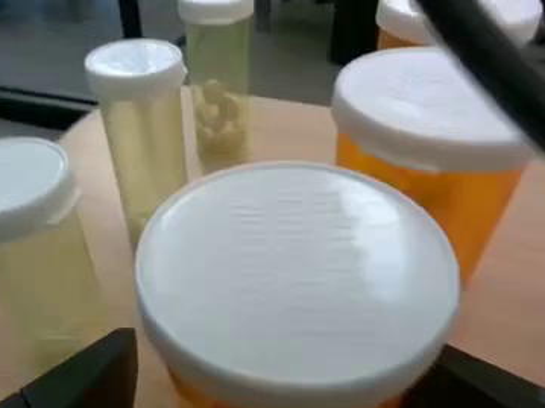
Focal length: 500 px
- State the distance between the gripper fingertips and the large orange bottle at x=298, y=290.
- 1.4 inches.
